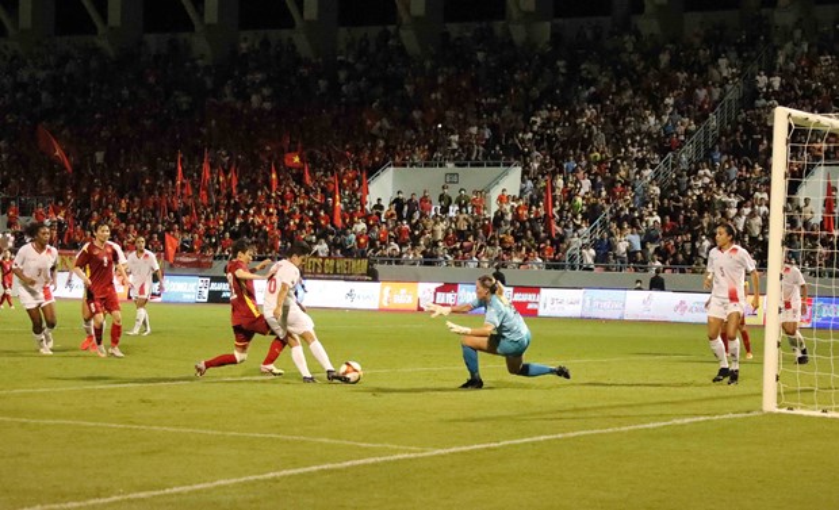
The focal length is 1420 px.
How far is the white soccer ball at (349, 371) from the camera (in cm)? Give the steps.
Opposite edges: (339, 372), (363, 372)
Actual size ≈ 31.1 cm
Apparent size = 363 - 339 = 24 px
Distance = focal length · actual size / apparent size = 1420 · 31.1 / 24 = 1840.1 cm
